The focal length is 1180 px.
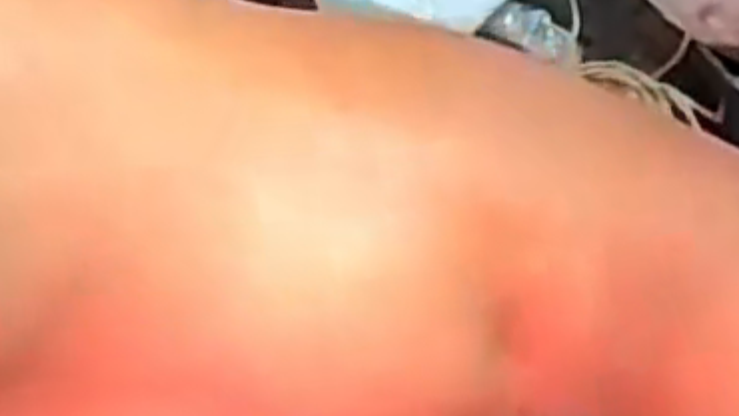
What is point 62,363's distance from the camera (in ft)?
0.702

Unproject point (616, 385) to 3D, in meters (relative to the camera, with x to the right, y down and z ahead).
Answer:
(0.053, 0.038, 0.251)

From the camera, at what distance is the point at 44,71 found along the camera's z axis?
0.664 feet

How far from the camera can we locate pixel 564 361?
250mm

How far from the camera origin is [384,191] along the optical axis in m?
0.239

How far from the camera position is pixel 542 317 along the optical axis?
0.813 feet

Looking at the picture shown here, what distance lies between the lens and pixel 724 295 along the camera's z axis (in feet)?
0.835

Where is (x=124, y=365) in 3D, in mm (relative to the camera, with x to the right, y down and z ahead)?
(-42, 27, 218)

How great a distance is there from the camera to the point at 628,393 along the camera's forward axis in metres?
0.251

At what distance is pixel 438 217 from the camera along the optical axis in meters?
0.243

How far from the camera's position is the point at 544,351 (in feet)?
0.817
